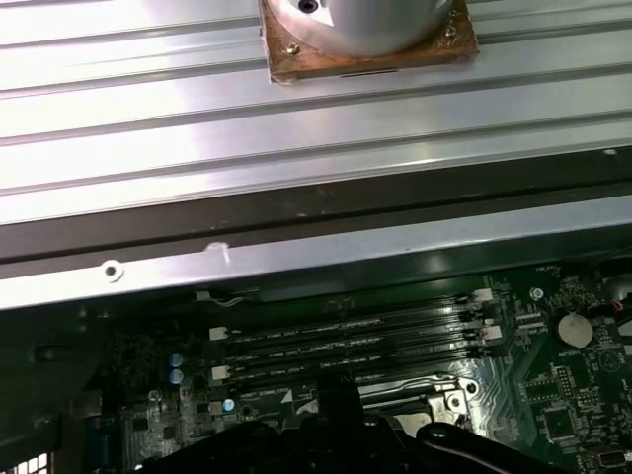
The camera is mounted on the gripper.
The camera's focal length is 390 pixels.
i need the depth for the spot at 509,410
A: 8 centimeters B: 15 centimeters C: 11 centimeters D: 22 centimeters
D: 22 centimeters
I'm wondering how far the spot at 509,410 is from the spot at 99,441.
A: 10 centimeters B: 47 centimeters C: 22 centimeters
C: 22 centimeters
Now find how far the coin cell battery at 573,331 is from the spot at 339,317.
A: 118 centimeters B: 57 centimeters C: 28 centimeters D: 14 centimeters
D: 14 centimeters
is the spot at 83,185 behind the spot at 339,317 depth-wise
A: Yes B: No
A: Yes
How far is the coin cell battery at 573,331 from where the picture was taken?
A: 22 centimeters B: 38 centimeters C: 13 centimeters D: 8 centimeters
A: 22 centimeters
